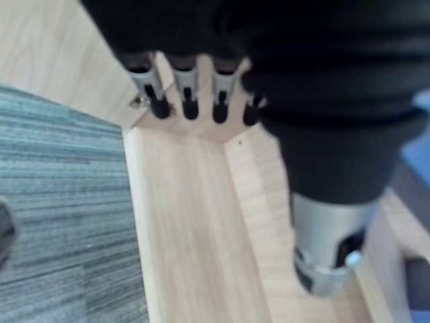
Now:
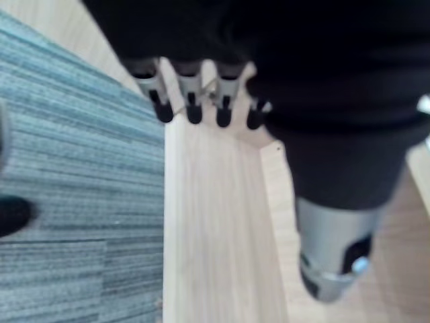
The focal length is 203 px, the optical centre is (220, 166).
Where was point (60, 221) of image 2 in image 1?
[31, 257]
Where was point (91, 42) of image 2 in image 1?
[26, 74]
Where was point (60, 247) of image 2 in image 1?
[36, 281]
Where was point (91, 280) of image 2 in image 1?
[74, 304]
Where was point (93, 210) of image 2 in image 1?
[63, 239]
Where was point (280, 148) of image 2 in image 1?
[242, 142]
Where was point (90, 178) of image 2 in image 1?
[53, 209]
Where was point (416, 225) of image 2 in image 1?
hidden
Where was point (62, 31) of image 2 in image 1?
out of view
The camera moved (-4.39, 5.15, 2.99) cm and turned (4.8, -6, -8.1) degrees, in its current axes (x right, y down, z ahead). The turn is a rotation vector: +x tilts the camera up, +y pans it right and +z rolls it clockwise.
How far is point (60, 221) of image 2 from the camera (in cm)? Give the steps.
Match in image 1: (31, 257)
Lens distortion: small
With the camera's turn undone = (31, 257) rotated by (-4.8, 6, 8.1) degrees = (51, 244)
Shift in y = 244 - 221 = 23 px
Pixels from centre = 244 - 166 = 78 px
Depth = (focal length * move down - pixels from centre * move ahead) / shift = (203 * 5.15 - 78 * 2.99) / 23 = (1045.45 - 233.22) / 23 = 812.23 / 23 = 35.3 cm
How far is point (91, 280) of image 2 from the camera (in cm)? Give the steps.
Match in image 1: (74, 304)
Lens distortion: small
With the camera's turn undone = (74, 304) rotated by (-4.8, 6, 8.1) degrees = (79, 298)
Shift in y = 298 - 280 = 18 px
Pixels from centre = 298 - 166 = 132 px
Depth = (focal length * move down - pixels from centre * move ahead) / shift = (203 * 5.15 - 132 * 2.99) / 18 = (1045.45 - 394.68) / 18 = 650.77 / 18 = 36.2 cm
